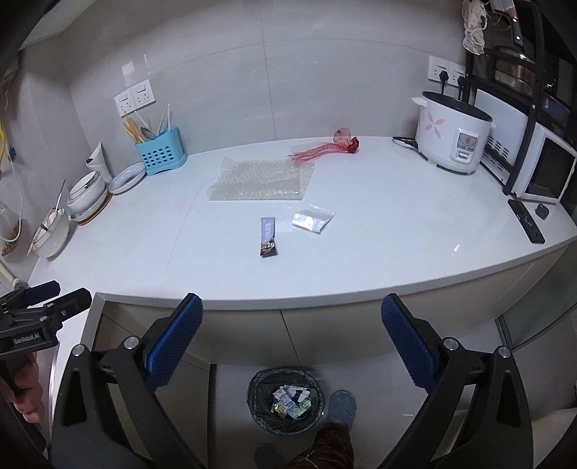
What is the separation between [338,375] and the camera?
0.896 metres

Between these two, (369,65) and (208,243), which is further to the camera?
(369,65)

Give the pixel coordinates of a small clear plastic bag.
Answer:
(313,218)

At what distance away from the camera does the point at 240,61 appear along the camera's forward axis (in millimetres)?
481

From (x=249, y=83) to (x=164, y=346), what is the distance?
68.5 centimetres

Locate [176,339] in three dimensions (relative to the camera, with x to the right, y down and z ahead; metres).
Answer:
(-0.049, 0.044, 0.077)

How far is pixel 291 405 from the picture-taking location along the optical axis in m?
0.763

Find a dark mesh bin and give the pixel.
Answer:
[287,399]

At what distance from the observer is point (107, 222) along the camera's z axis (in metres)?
0.497

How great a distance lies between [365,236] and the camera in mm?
382

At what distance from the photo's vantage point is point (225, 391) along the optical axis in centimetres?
86.3

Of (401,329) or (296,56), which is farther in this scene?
(296,56)

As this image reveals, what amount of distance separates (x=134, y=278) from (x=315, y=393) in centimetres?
75.0

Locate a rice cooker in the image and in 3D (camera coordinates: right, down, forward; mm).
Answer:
(451, 139), at (412, -251, 437)

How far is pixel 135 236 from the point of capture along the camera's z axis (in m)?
0.439

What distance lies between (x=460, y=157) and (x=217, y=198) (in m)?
0.644

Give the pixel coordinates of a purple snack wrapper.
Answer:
[269,236]

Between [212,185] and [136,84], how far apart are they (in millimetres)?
487

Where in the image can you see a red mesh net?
(325,145)

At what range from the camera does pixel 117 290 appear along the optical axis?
33.6 cm

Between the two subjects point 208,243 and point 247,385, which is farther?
point 247,385

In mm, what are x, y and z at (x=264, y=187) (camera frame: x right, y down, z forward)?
(-67, -110, 499)
